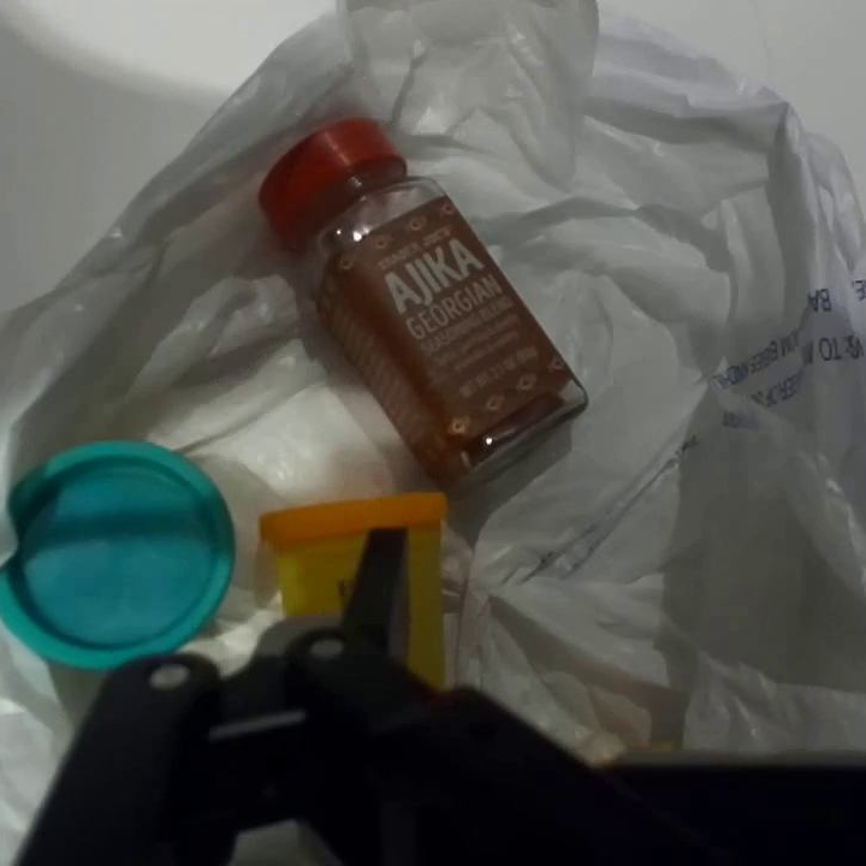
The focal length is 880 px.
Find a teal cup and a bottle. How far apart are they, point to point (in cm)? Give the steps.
Teal cup: at (117, 553), depth ≈ 19.2 cm
Bottle: at (443, 326), depth ≈ 23.3 cm
Offset in the image plane ≈ 8.8 cm
Depth offset = 23.3 - 19.2 = 4.1 cm
Distance = √(offset in the image plane² + depth offset²) = √(8.8² + 4.1²) = 9.7 cm
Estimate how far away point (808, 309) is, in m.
0.243
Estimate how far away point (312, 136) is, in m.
0.240
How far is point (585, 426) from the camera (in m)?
0.271
